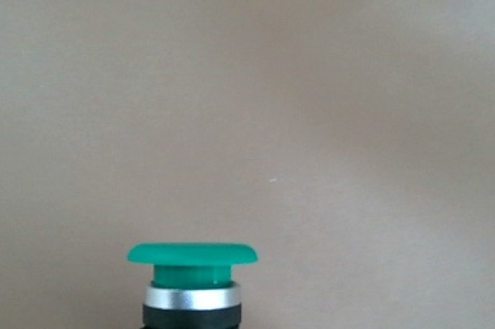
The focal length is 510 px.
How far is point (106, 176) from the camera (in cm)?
37.1
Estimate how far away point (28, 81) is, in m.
0.39
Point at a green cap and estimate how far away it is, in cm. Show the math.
Pixel: (183, 265)
Endpoints: (192, 243), (192, 289)
Span in pixels = 289 - 243 = 46 px
Physical span ~ 1.3 cm
Depth = focal length * physical span / span in pixels = 510 * 1.3 / 46 = 14.4 cm
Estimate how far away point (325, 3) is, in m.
0.37
